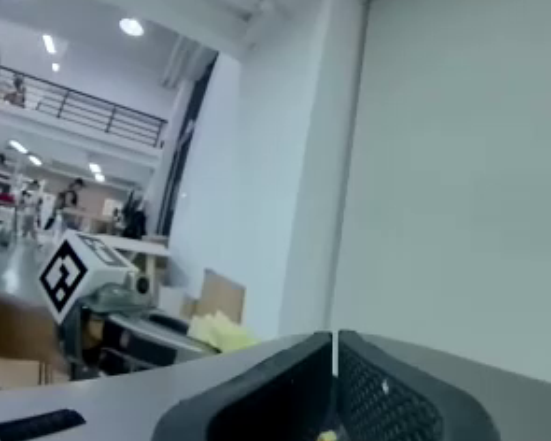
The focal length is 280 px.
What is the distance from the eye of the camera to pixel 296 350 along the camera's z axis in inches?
3.86

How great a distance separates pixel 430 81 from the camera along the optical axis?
80.2cm

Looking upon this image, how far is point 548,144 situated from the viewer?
0.46 metres

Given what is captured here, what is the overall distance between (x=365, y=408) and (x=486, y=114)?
84.8cm

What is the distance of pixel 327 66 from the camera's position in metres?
1.08

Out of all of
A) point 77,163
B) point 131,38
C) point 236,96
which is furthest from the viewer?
point 77,163

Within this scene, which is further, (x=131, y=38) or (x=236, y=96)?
(x=131, y=38)

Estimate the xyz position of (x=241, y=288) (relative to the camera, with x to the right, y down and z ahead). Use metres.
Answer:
(-0.154, 0.304, 1.271)

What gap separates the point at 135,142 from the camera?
6481 mm

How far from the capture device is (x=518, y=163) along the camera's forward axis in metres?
0.53

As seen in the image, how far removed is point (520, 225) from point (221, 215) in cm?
147.5

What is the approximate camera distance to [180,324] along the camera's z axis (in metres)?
0.29

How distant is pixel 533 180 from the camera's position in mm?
494

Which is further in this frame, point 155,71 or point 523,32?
point 155,71

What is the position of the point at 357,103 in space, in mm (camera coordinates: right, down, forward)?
(344, -507, 1120)

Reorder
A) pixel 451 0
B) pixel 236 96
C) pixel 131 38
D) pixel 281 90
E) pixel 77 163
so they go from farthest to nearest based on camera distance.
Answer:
pixel 77 163
pixel 131 38
pixel 236 96
pixel 281 90
pixel 451 0

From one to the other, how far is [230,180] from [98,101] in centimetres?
640.8

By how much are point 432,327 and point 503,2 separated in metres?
1.05

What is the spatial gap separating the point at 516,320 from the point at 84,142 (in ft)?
25.27

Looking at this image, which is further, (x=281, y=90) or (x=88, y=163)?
(x=88, y=163)

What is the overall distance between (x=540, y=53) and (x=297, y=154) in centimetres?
87.5

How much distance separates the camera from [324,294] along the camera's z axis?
104.9 cm

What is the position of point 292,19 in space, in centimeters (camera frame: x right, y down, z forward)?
(5.8, -120.7, 147.4)
